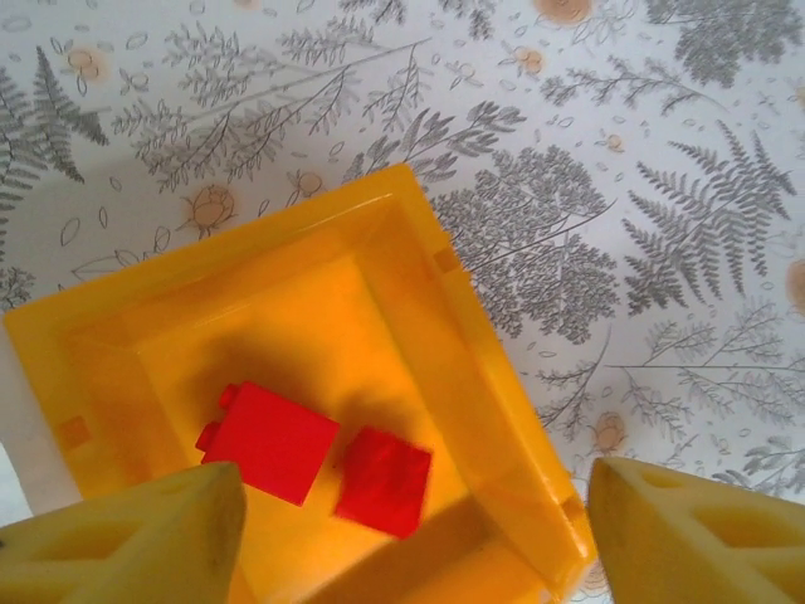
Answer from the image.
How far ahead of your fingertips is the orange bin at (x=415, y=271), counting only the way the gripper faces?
around 8.4 centimeters
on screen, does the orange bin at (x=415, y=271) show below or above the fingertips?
above
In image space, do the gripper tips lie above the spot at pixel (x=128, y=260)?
no
